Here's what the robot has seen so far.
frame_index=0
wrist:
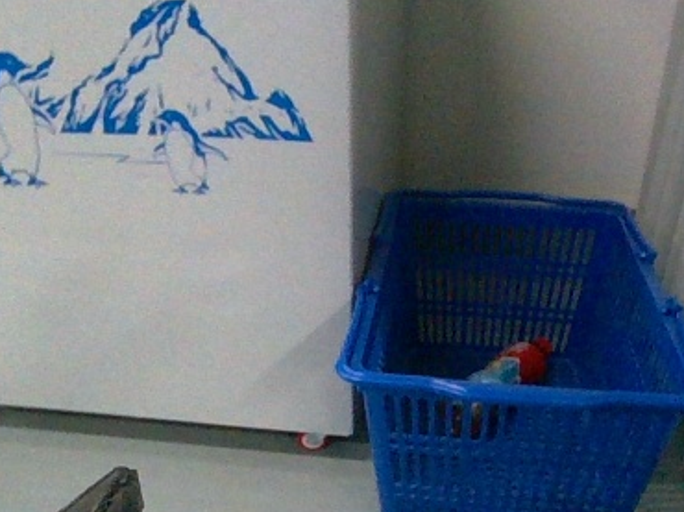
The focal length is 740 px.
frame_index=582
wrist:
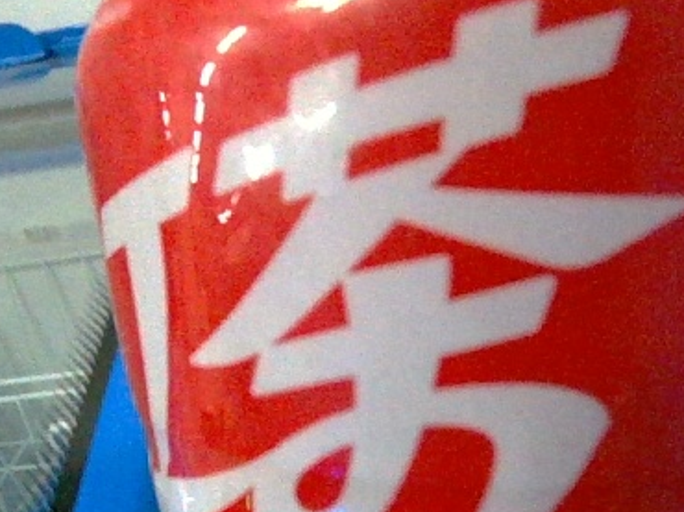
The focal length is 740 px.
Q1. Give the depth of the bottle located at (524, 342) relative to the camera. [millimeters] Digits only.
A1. 55

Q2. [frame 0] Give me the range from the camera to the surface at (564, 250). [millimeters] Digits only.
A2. 1025

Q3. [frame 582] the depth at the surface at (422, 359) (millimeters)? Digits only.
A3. 56

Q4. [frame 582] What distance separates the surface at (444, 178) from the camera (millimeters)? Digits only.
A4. 55

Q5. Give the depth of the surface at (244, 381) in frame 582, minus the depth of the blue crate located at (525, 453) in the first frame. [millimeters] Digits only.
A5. -652

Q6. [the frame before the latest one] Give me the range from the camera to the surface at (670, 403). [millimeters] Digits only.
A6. 632

